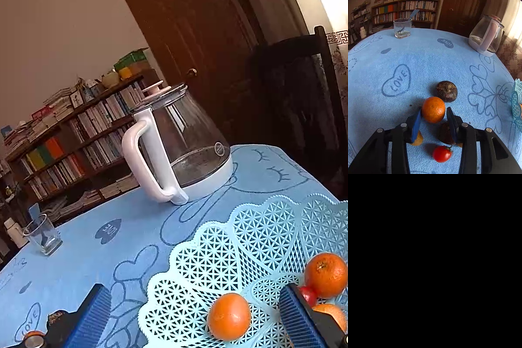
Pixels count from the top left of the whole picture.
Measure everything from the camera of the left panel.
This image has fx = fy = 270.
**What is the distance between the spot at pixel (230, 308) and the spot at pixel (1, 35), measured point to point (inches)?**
~117.0 in

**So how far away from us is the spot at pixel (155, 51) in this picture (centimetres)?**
~189.4 cm

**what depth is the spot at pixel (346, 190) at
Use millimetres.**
~1064 mm

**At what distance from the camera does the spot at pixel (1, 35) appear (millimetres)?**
~1996 mm

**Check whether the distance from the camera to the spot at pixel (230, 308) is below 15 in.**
Yes

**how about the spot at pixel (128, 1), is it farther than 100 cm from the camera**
Yes

